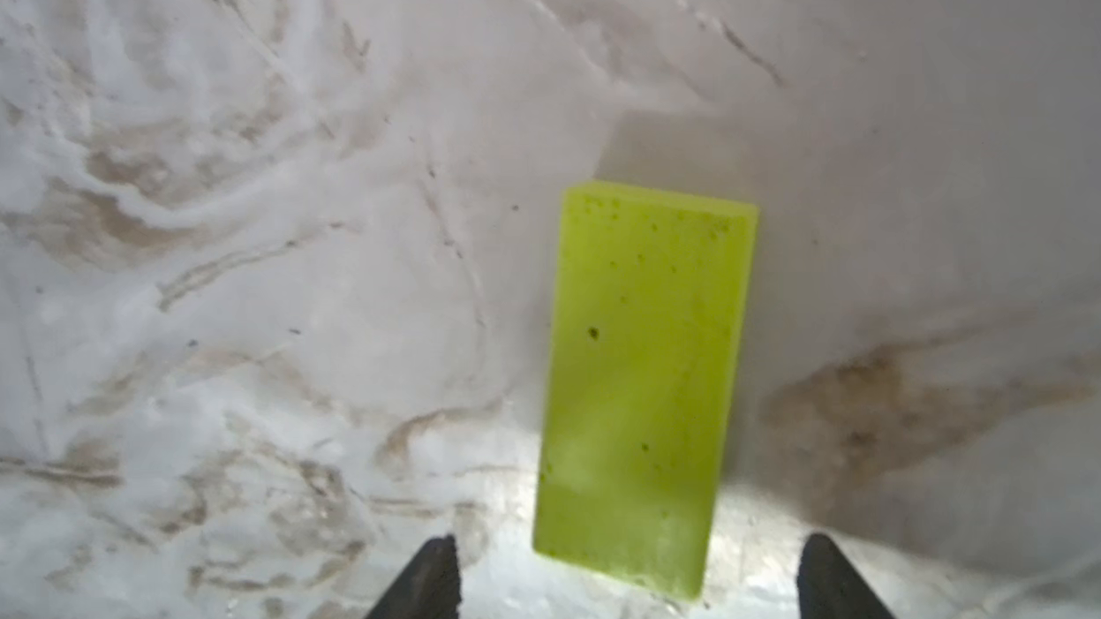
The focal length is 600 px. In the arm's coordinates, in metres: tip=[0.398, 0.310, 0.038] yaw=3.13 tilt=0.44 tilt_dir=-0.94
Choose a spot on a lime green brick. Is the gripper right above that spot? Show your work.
Lime green brick: pixel (644, 388)
Going straight down, the gripper lands at: (633, 570)
Gap right in the image ≈ 0.003 m
Gap up in the image ≈ 0.029 m
Image right, in the arm's axes = (cos(yaw), sin(yaw)) = (cos(3.13), sin(3.13)) = (-1.000, 0.012)
Image up, in the arm's axes = (-sin(yaw), cos(yaw)) = (-0.012, -1.000)
Move = gap right × image right + gap up × image up = 0.003 × (-1.000, 0.012) + 0.029 × (-0.012, -1.000) = (-0.003, -0.029) m
Goal = tip + move = (0.398, 0.310) + (-0.003, -0.029) = (0.395, 0.281) m
Length of the move = √((-0.003)² + (-0.029)²) = 0.029 m
Lined up (within 0.02 m)? 0.029 ≥ 0.02, so no
